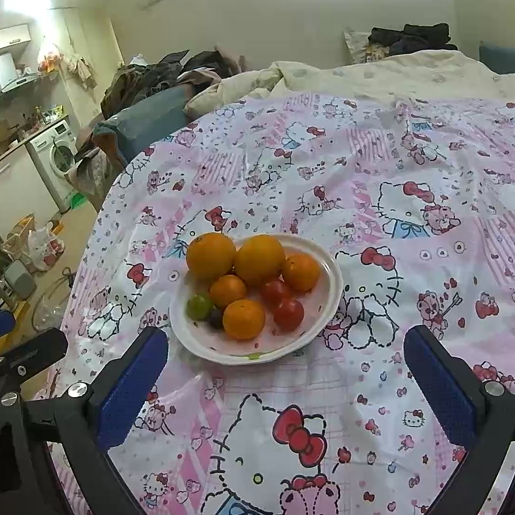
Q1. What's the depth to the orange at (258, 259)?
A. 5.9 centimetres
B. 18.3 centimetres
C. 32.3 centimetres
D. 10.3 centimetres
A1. C. 32.3 centimetres

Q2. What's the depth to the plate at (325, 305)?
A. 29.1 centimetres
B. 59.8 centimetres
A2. A. 29.1 centimetres

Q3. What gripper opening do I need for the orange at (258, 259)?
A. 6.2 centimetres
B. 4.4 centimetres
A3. A. 6.2 centimetres

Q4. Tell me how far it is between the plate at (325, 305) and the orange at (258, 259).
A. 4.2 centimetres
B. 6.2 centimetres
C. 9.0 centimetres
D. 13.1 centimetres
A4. C. 9.0 centimetres

